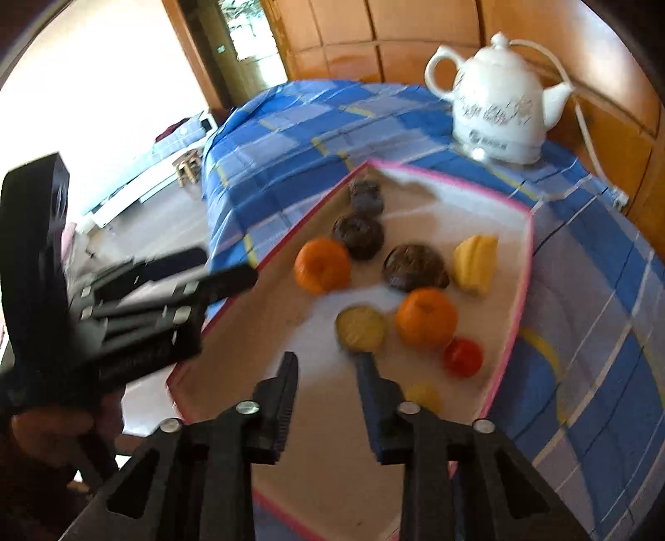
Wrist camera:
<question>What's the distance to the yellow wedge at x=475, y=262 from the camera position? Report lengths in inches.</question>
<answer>Approximately 6.4 in.</answer>
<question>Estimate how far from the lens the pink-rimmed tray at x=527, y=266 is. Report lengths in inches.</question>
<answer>Around 5.8 in.</answer>
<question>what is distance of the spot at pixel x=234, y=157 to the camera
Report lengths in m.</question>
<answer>Roughly 0.444 m from the viewpoint.</answer>
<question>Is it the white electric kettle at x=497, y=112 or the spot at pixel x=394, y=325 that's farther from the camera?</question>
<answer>the white electric kettle at x=497, y=112</answer>
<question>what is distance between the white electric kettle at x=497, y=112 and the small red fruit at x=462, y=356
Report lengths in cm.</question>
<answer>They're about 30.2 cm apart.</answer>
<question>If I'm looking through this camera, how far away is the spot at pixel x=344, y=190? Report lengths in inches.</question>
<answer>Maybe 9.8 in.</answer>
